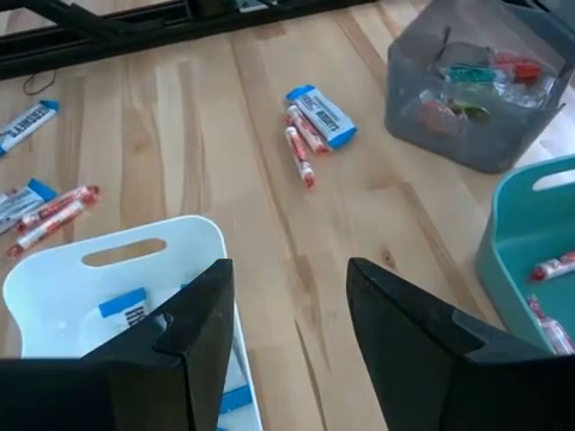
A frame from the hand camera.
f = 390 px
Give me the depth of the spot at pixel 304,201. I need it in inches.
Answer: That's 13.6 in.
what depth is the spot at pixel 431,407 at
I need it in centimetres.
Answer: Close to 6.9 cm.
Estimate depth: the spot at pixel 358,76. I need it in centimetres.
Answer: 43.9 cm or so.
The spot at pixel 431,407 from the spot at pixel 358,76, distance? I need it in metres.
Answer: My estimate is 0.419 m.
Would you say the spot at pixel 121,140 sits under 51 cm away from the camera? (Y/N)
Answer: Y
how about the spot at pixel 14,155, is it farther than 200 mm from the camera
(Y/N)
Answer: Y
